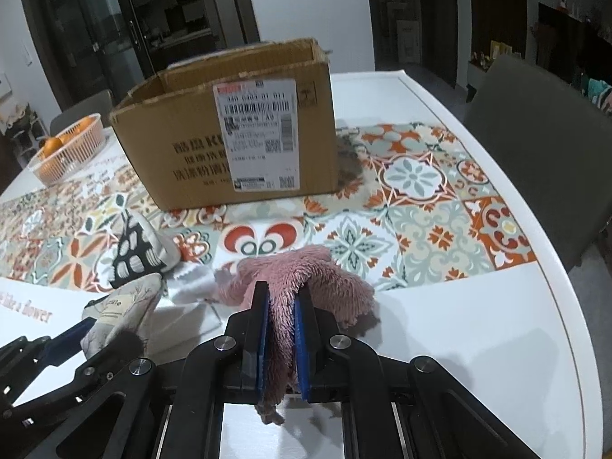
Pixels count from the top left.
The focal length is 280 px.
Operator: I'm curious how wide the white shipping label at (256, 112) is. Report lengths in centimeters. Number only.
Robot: 7.3
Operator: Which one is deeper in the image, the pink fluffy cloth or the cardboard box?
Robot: cardboard box
